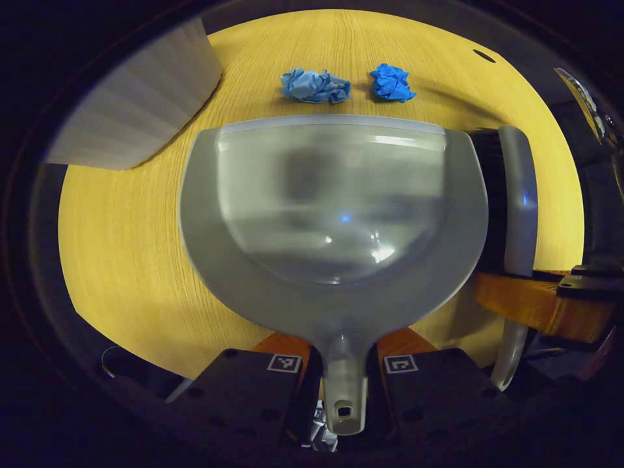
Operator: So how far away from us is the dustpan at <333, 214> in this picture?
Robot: 5.9 inches
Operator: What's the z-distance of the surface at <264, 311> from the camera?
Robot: 4.6 inches
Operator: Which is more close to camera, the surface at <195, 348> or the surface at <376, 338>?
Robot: the surface at <376, 338>
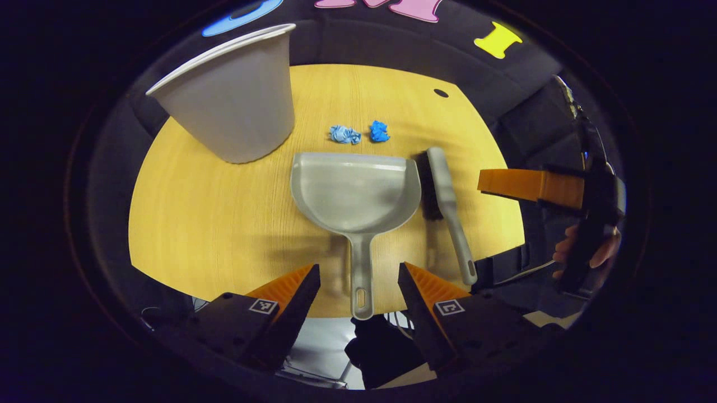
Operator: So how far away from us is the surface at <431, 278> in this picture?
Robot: 4.4 inches
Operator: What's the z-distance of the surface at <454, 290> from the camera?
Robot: 3.6 inches
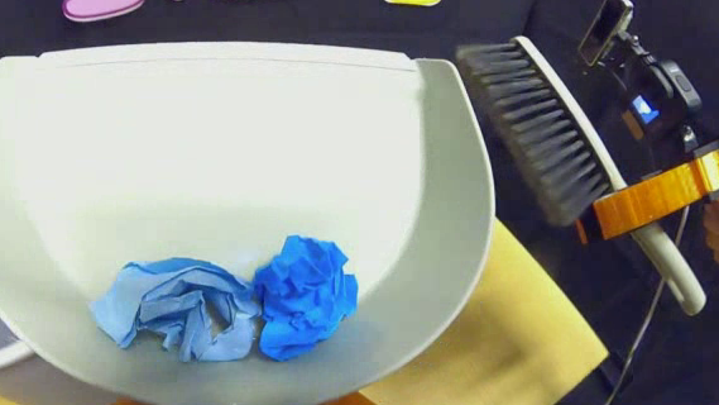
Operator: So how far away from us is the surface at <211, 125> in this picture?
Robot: 5.5 inches
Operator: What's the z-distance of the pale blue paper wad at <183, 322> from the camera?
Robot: 4.7 inches
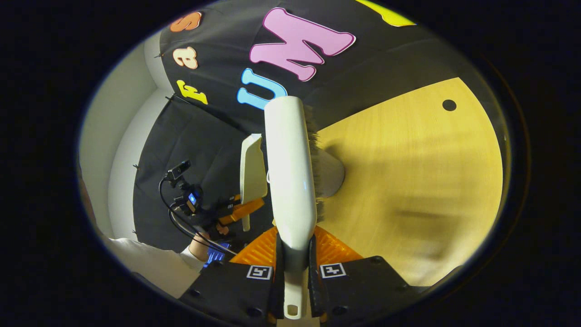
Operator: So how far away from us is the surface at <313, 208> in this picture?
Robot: 4.2 inches
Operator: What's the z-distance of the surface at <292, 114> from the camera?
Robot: 4.5 inches
